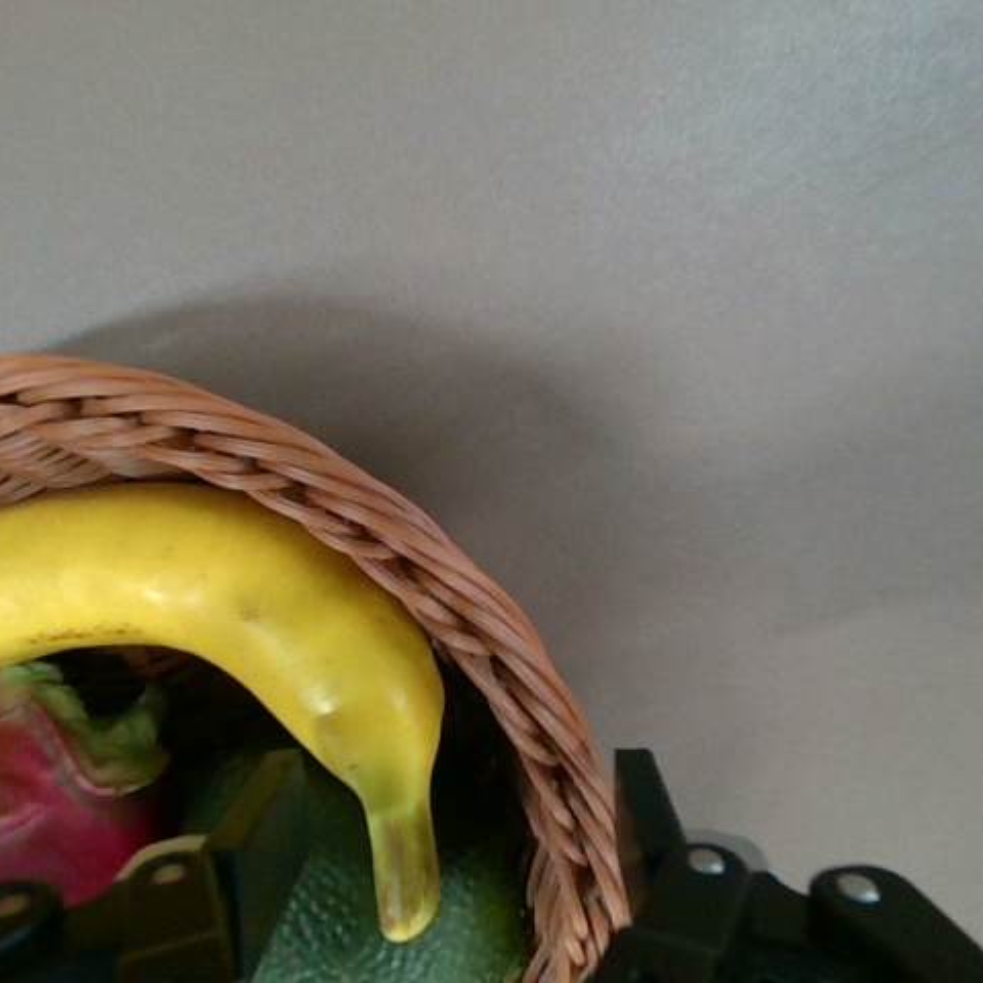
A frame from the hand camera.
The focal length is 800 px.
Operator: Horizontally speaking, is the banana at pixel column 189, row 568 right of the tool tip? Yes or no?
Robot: no
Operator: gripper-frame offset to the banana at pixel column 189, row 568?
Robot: 5.6 cm left, 4.4 cm up, 0.6 cm forward
